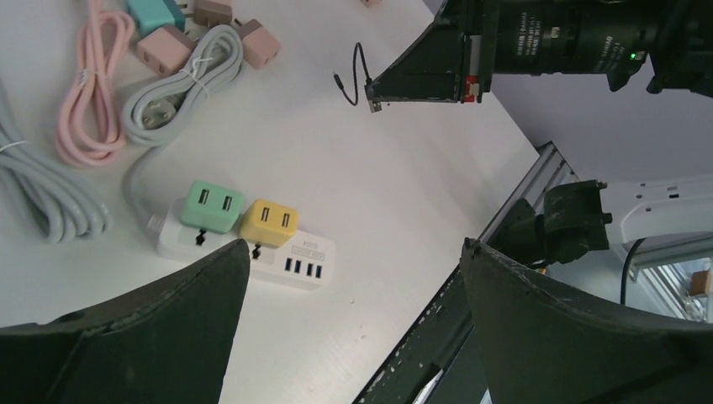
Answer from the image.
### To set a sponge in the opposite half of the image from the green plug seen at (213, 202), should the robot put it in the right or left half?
right

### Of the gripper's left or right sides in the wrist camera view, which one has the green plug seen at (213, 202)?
left

